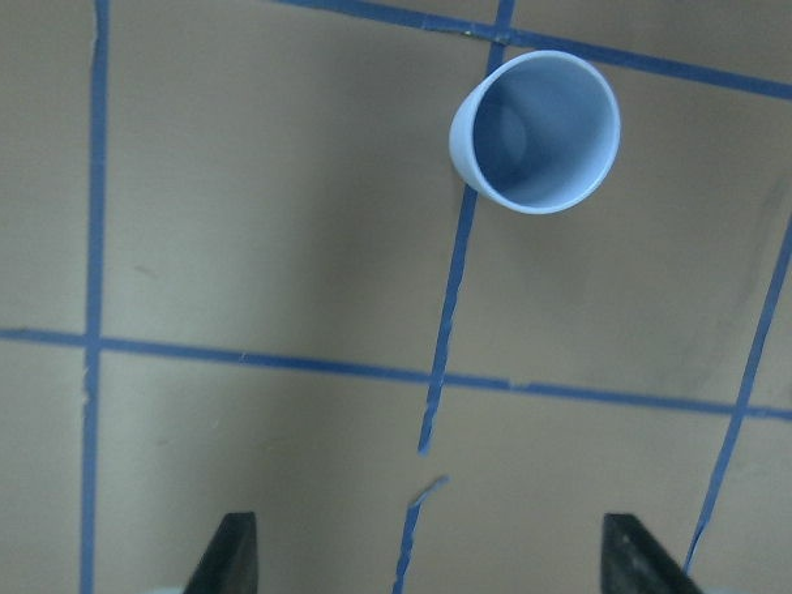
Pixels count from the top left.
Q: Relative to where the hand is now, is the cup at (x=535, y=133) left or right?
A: Right for the cup at (x=535, y=133).
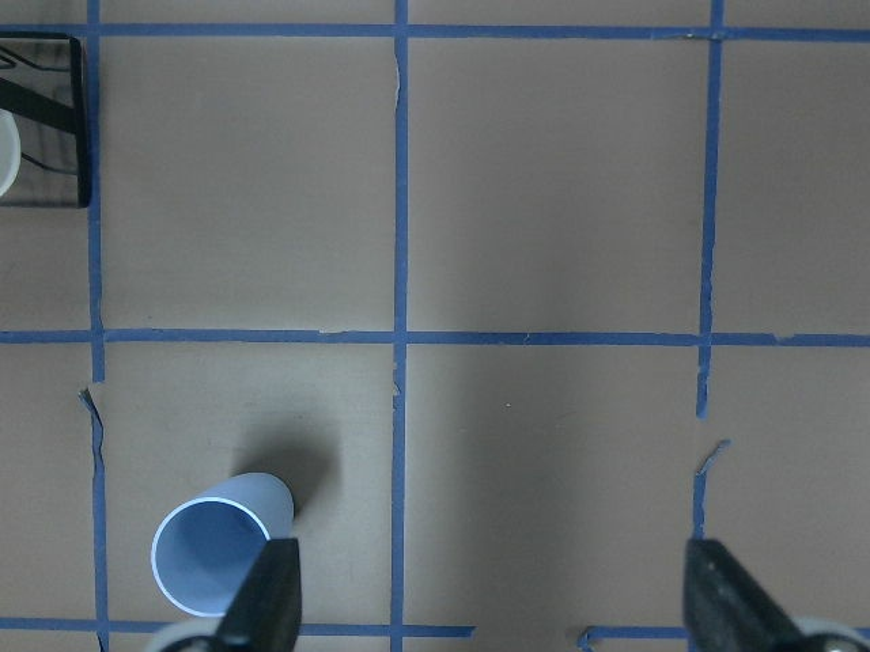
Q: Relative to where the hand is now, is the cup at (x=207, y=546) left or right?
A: Left for the cup at (x=207, y=546).
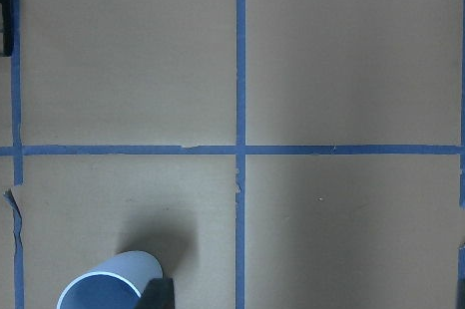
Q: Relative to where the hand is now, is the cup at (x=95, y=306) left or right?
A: Left for the cup at (x=95, y=306).
